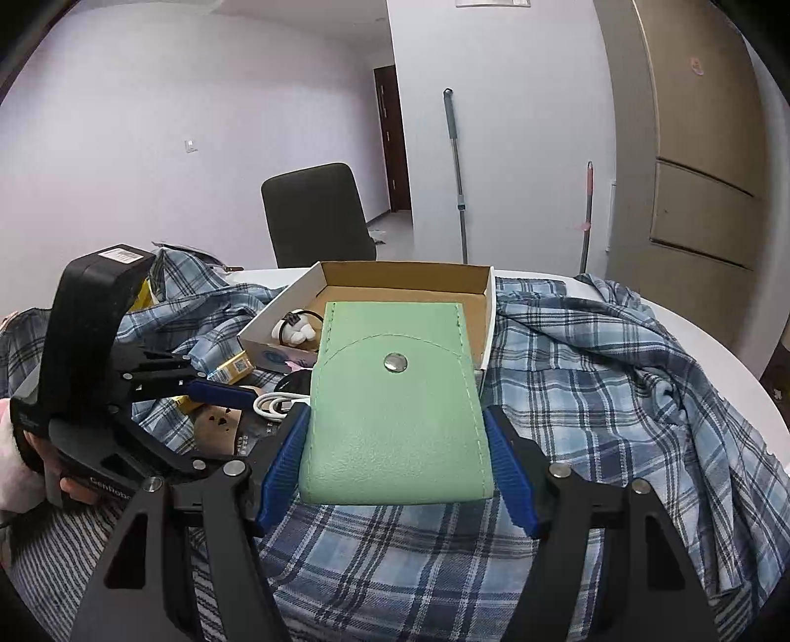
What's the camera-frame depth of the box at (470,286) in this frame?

Roughly 369 mm.

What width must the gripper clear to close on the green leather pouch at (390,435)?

Roughly 67 mm.

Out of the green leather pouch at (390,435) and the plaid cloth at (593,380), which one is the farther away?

The plaid cloth.

